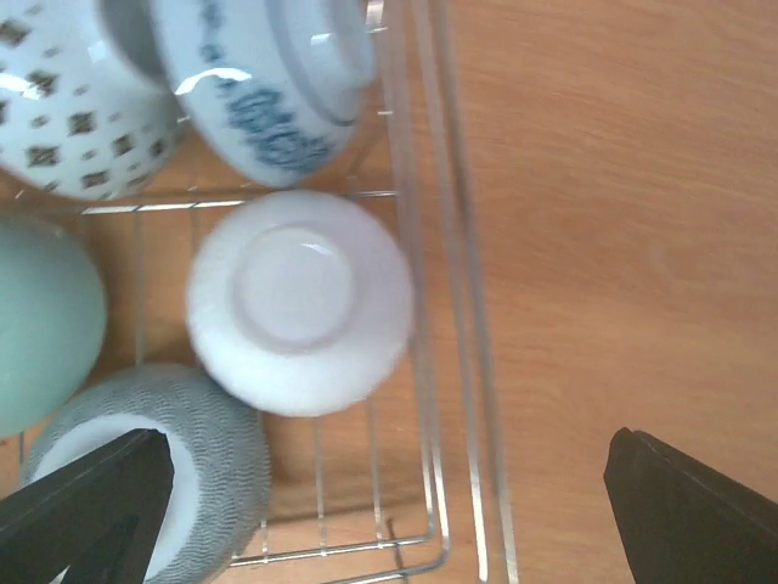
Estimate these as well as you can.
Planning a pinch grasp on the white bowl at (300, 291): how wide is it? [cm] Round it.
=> 11
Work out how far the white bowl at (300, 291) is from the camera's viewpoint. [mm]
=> 209
